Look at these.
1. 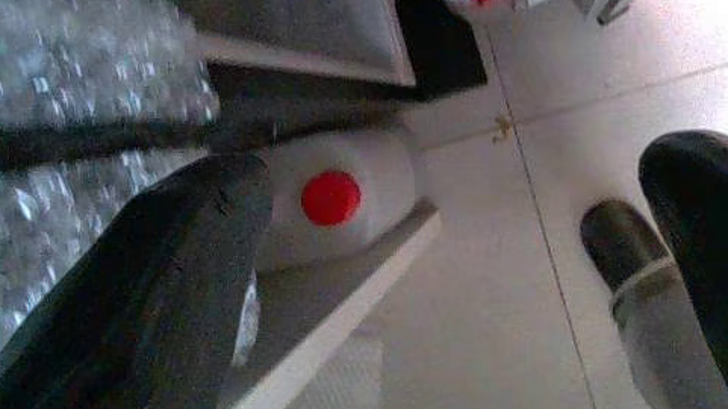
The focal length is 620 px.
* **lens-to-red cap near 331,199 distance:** 50 centimetres.
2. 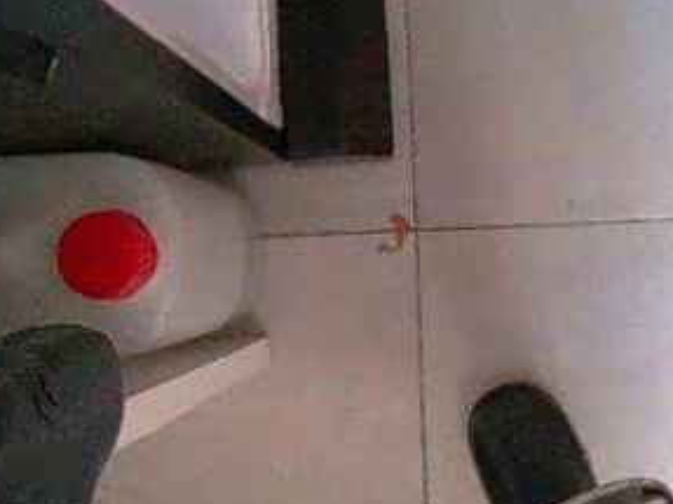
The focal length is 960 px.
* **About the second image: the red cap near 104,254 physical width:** 5 centimetres.
